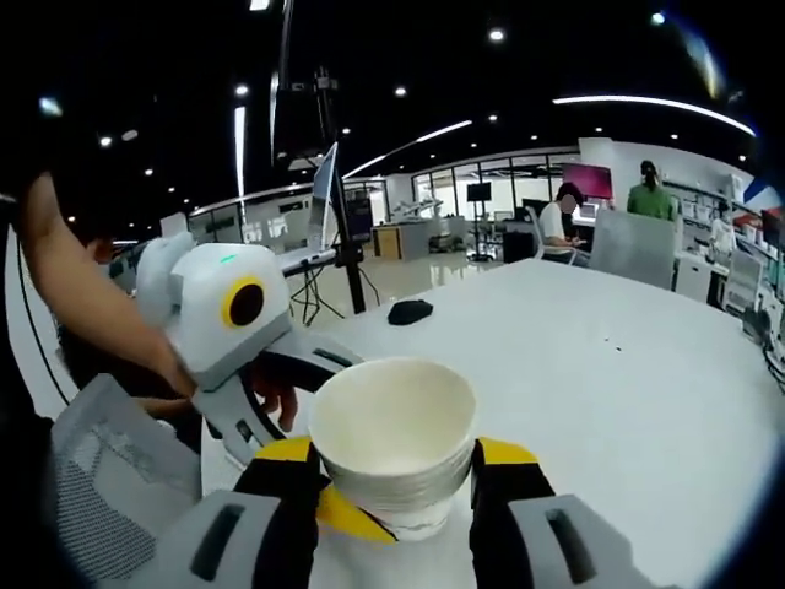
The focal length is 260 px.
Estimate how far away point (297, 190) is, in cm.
528.6
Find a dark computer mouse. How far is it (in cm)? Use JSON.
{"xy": [407, 312], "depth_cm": 53.5}
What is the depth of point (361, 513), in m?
0.104
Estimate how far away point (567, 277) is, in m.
0.711
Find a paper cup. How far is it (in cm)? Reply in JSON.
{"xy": [390, 420], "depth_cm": 12.0}
